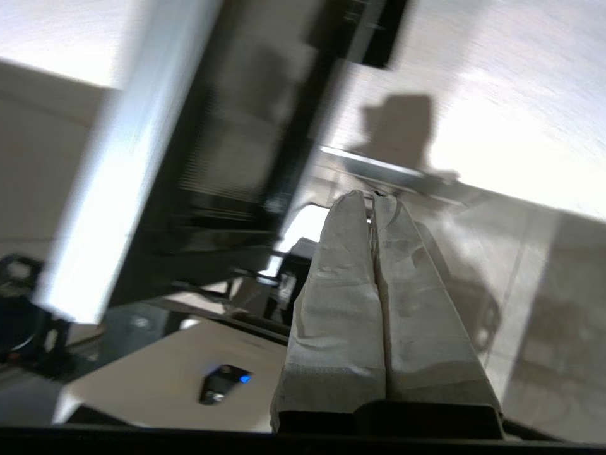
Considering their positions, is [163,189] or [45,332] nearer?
[163,189]

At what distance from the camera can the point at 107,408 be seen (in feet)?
0.982

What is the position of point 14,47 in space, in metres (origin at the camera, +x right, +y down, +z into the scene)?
(-0.399, -0.250, 0.583)

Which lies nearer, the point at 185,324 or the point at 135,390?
the point at 135,390

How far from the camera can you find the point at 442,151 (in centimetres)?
42.5

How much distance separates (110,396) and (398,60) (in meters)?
0.418

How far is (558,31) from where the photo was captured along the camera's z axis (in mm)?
397

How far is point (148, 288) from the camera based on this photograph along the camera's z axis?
215mm

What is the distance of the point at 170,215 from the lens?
0.207 m

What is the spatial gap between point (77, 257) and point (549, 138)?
0.424 m

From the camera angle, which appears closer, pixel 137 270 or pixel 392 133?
pixel 137 270

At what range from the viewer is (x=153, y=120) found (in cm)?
18.1

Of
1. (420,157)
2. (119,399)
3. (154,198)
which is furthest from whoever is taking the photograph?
(420,157)

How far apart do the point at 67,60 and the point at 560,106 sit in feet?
1.993

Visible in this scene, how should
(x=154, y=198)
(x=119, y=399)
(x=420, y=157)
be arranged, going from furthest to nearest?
(x=420, y=157) → (x=119, y=399) → (x=154, y=198)

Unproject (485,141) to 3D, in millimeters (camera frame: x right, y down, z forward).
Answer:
(192, -90, 414)

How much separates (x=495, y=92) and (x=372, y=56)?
5.40 inches

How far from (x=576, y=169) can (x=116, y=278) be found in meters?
0.422

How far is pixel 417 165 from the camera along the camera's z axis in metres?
0.432

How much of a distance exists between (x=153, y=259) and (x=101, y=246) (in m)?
0.028

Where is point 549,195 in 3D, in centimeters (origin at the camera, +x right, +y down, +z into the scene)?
(25.2, -3.3, 39.7)

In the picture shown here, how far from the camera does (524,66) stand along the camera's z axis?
1.330 feet

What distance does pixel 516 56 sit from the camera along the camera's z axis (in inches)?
16.04
